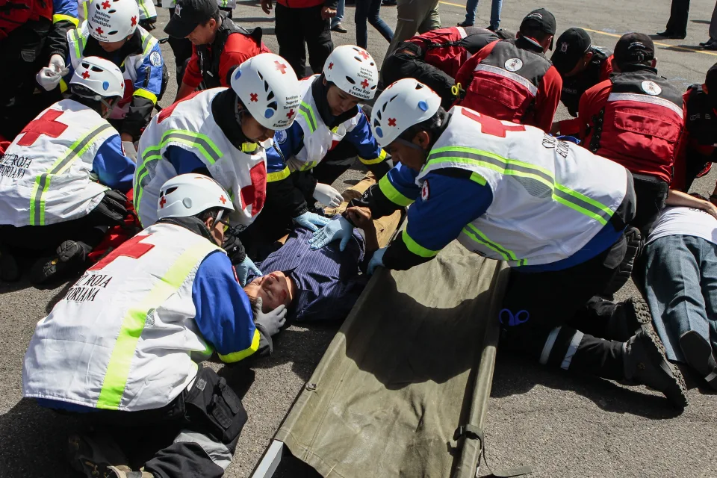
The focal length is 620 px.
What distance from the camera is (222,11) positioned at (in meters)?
5.07

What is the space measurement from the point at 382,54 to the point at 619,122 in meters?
6.19

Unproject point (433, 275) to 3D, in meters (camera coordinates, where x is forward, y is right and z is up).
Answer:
(4.25, 0.51, -0.25)

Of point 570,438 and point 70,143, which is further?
point 70,143

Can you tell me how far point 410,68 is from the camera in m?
5.90

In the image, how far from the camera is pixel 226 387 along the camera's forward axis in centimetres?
308

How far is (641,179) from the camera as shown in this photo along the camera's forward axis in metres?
4.26

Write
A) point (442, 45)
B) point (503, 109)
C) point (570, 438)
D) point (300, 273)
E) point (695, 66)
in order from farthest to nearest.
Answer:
point (695, 66), point (442, 45), point (503, 109), point (300, 273), point (570, 438)

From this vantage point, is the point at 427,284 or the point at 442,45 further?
the point at 442,45

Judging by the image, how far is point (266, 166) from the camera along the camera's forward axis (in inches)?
163

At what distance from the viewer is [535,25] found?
17.3ft

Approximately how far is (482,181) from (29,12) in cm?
451

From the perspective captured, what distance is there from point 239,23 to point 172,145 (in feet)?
27.2

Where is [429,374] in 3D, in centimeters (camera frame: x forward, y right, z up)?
(346, 39, -76)

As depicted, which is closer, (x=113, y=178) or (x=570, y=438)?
(x=570, y=438)

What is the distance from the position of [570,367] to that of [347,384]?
53.1 inches

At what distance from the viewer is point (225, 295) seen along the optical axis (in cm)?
284

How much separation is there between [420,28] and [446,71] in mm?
2088

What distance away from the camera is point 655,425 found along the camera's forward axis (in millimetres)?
3385

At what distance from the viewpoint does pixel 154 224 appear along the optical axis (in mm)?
2947

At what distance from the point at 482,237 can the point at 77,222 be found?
9.27ft

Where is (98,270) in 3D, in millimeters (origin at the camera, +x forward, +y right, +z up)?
(2701, -1135, -138)

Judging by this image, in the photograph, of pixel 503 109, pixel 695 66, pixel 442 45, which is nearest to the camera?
pixel 503 109
